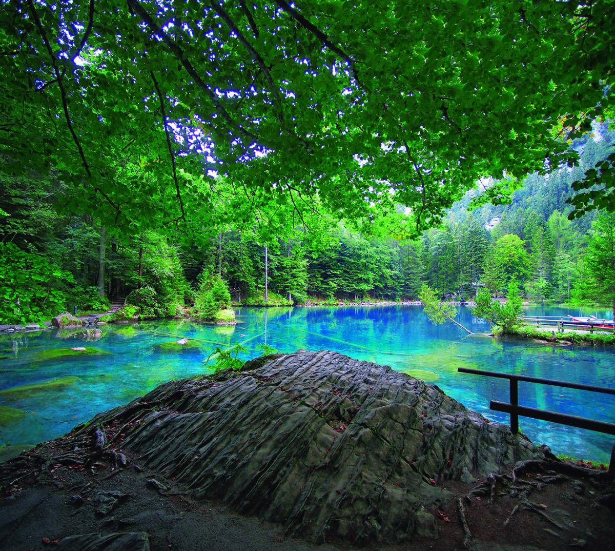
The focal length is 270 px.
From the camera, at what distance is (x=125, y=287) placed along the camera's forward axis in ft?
95.4

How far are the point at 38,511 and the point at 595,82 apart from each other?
775 cm

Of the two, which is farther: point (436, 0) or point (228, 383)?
point (228, 383)

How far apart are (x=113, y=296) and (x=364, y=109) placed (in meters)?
32.4

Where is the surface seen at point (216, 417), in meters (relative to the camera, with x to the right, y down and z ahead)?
(-1.55, 2.41, 4.61)

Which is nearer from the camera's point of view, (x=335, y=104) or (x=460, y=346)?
(x=335, y=104)

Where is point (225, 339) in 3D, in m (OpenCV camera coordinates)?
(-5.76, 4.53, 19.20)

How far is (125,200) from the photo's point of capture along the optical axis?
4.48m

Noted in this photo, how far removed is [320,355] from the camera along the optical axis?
789cm

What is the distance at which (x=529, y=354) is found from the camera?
1775 centimetres

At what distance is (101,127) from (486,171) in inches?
336

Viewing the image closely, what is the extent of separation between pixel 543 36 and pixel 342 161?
3.91 m

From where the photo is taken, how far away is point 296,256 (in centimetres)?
951

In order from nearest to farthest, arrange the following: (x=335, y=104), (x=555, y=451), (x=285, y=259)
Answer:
(x=335, y=104), (x=555, y=451), (x=285, y=259)

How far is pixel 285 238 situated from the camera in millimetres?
9312

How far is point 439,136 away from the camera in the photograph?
5.24m

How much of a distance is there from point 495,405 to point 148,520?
18.0 ft

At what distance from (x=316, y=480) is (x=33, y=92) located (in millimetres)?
6211

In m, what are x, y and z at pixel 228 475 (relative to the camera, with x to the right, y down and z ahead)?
(-1.00, 2.54, 3.46)

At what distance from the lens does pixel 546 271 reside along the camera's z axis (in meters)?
51.9

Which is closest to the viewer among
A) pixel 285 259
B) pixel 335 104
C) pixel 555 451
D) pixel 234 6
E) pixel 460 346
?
pixel 234 6

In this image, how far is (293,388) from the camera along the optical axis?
211 inches

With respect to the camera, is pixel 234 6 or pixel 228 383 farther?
pixel 228 383
